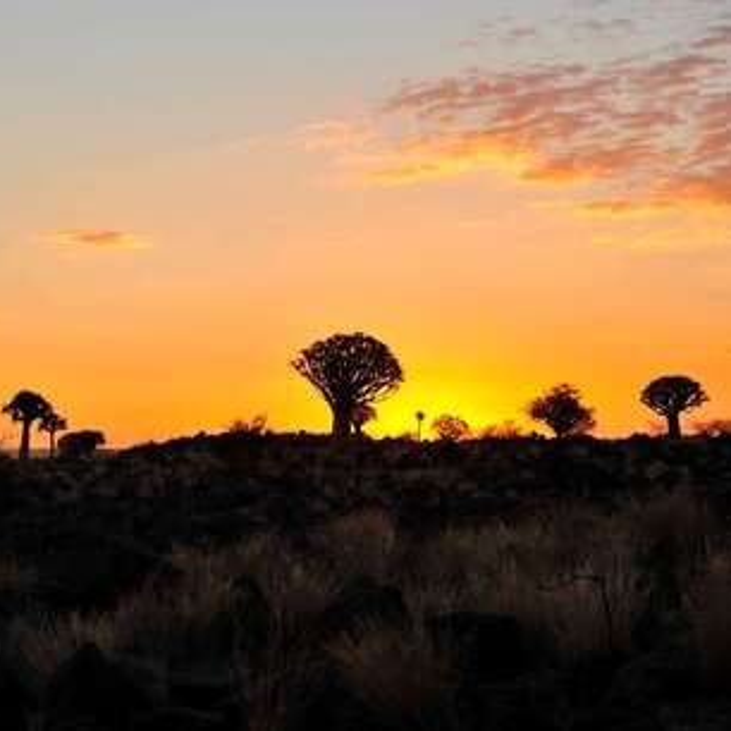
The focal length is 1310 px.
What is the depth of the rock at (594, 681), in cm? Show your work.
Edges: (567, 687), (620, 687)
Real size ≈ 26.9 cm
Size in the image = 620 − 567 = 53 px
Depth = focal length × real size ÷ size in the image = 1310 × 26.9 ÷ 53 = 664.9 cm
